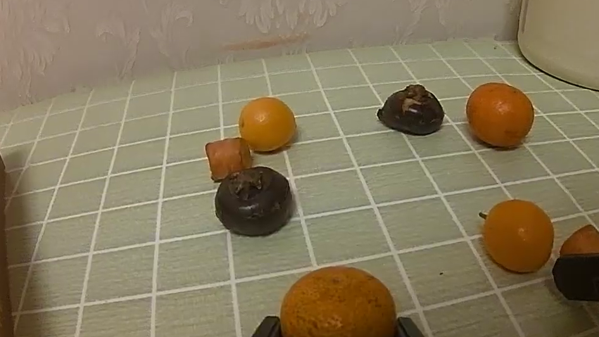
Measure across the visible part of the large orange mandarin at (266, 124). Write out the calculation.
Real span: about 3.3 cm
Endpoints: (254, 99), (279, 149)
Span in the image = sqrt((279 - 254)^2 + (149 - 99)^2) = 56 px
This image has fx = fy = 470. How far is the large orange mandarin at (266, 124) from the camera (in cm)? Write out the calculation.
Depth = focal length * real span / span in the image = 470 * 3.3 / 56 = 27.7 cm
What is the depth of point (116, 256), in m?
0.219
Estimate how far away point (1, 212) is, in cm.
23.7
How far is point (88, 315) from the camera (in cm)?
19.2
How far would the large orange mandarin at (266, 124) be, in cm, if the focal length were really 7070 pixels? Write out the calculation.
Depth = focal length * real span / span in the image = 7070 * 3.3 / 56 = 416.6 cm
